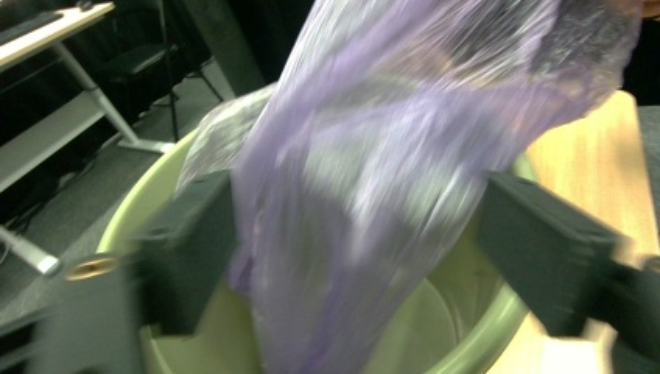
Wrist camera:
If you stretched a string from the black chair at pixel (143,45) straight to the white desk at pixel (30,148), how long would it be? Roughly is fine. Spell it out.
seventy-nine centimetres
